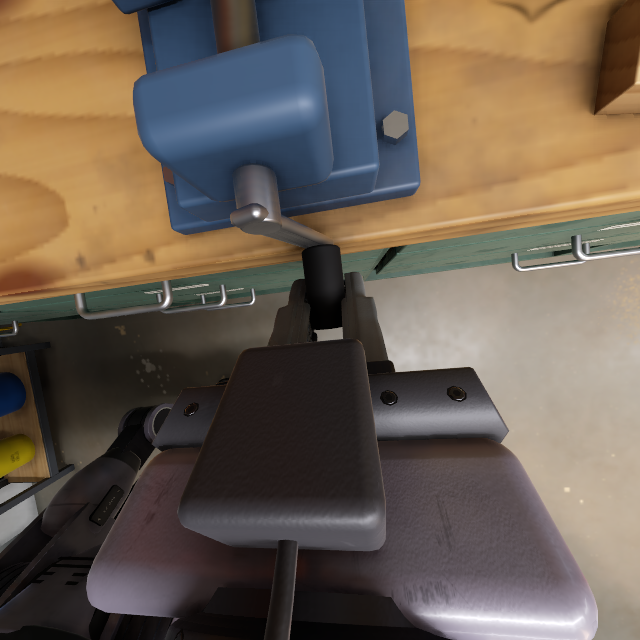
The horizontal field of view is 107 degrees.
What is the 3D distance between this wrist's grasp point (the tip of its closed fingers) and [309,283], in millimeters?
31

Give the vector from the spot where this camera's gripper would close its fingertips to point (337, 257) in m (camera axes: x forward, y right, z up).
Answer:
(-0.029, 0.003, 0.016)

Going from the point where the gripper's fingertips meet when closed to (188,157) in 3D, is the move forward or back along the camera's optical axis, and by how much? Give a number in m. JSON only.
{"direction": "back", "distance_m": 0.082}

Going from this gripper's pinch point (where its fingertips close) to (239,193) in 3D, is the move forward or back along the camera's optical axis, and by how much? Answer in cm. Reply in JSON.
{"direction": "back", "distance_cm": 7.4}

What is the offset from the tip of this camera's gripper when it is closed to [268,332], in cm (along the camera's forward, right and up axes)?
(92.0, -24.1, -7.4)

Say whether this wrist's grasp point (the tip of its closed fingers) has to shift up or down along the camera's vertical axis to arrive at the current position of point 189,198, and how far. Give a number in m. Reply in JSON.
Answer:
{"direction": "up", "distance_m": 0.042}

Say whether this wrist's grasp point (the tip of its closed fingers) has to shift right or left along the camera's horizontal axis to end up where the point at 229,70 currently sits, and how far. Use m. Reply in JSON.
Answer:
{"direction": "left", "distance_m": 0.031}

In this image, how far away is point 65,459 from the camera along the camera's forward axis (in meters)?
1.280

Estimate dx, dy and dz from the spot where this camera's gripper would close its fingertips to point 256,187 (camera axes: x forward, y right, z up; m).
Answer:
(-0.076, -0.028, 0.028)

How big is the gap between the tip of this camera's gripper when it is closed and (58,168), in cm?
21.2

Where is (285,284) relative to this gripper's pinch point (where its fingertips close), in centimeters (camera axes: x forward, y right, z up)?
(36.0, -8.2, 6.0)

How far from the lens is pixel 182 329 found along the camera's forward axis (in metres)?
1.130

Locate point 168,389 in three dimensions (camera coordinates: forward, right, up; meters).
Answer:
(1.166, -0.746, -0.342)

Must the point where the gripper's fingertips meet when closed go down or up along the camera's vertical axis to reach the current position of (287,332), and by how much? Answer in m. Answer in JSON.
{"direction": "down", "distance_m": 0.023}

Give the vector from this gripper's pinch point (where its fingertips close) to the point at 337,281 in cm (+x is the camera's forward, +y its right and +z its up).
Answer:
(-3.0, 0.3, 0.3)

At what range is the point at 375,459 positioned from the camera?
0.036 m

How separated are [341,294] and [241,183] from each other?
70 millimetres

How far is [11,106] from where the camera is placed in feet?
0.553
